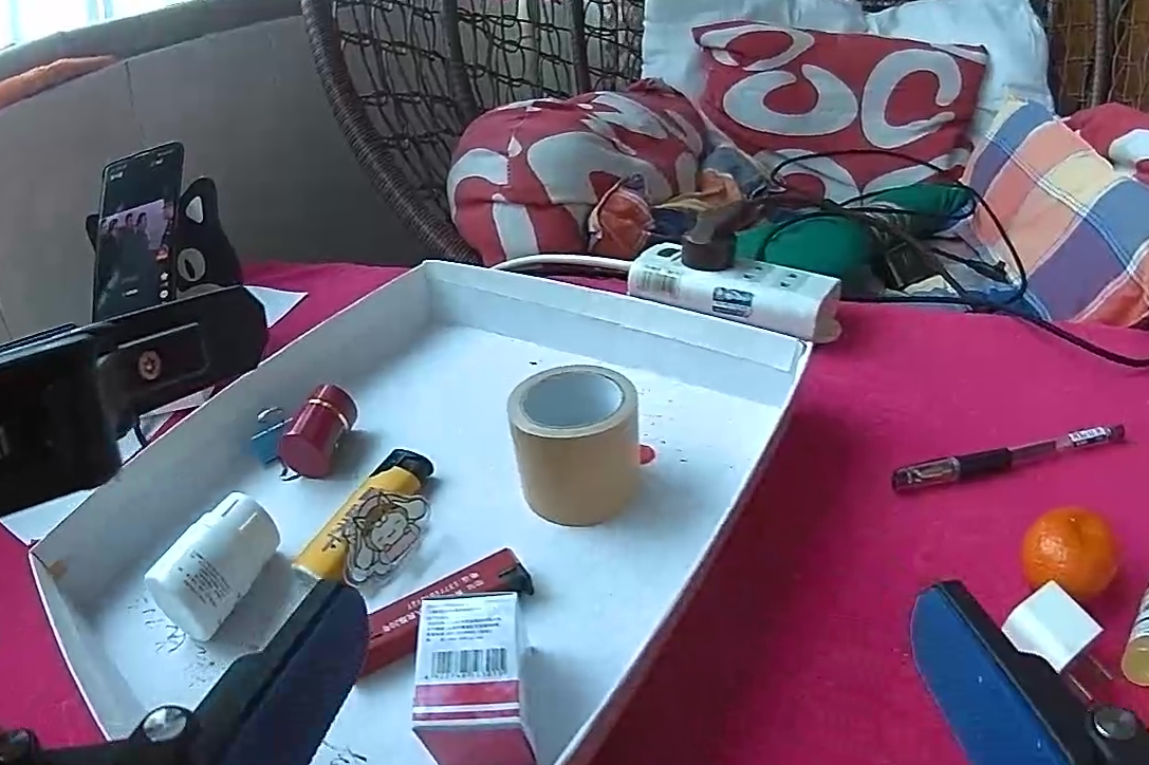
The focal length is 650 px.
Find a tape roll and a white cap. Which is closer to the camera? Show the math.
Tape roll: at (576, 459), depth: about 24.3 cm
White cap: at (1052, 622), depth: about 17.6 cm
Depths: 17.6 < 24.3
Closer: white cap
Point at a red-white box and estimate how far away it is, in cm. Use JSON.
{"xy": [473, 678], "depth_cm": 17.1}
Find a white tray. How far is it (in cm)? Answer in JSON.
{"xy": [756, 462], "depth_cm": 23.4}
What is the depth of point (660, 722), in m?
0.192
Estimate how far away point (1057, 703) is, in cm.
6.7
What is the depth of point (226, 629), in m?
0.214
